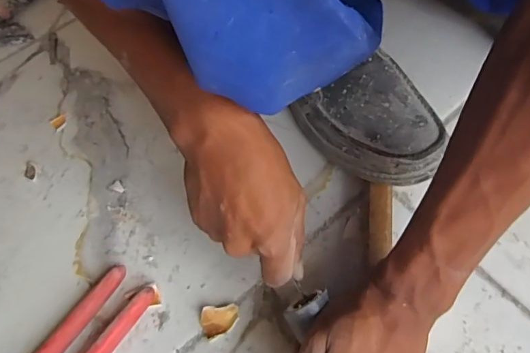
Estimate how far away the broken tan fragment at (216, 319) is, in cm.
35.4
